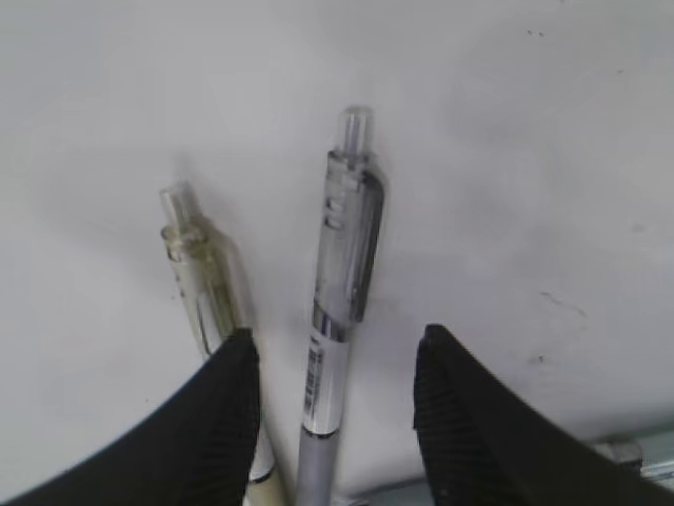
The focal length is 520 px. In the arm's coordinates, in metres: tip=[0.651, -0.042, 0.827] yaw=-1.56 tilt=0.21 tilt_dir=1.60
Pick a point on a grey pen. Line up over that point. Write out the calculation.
Grey pen: at (339, 348)
Going straight down, the gripper lands at: (350, 289)
Gap right in the image ≈ -0.002 m
Gap up in the image ≈ -0.018 m
Image right, in the arm's axes = (cos(yaw), sin(yaw)) = (cos(-1.56), sin(-1.56)) = (0.011, -1.000)
Image up, in the arm's axes = (-sin(yaw), cos(yaw)) = (1.000, 0.011)
Move = gap right × image right + gap up × image up = -0.002 × (0.011, -1.000) + (-0.018) × (1.000, 0.011) = (-0.018, 0.002) m
Goal = tip + move = (0.651, -0.042) + (-0.018, 0.002) = (0.633, -0.040) m
Distance to move = √((-0.018)² + 0.002²) = 0.018 m
Lined up already (within 0.02 m)? 0.018 < 0.02, so yes
